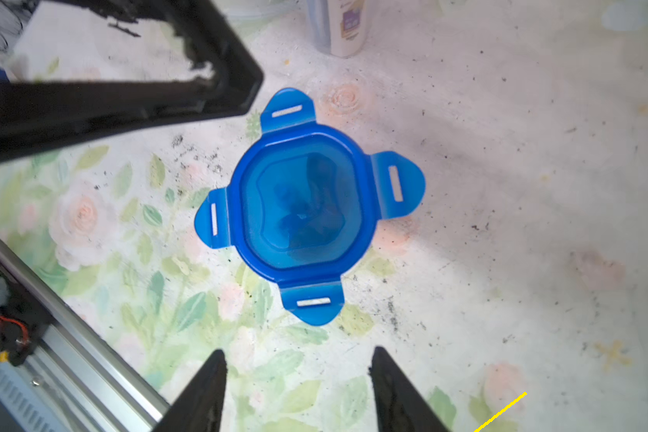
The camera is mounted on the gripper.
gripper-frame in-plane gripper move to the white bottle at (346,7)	4.6 cm to the right, then 14.0 cm up
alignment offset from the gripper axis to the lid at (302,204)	0.1 cm to the right, then 2.7 cm up
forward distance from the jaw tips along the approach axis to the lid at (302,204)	6.4 cm
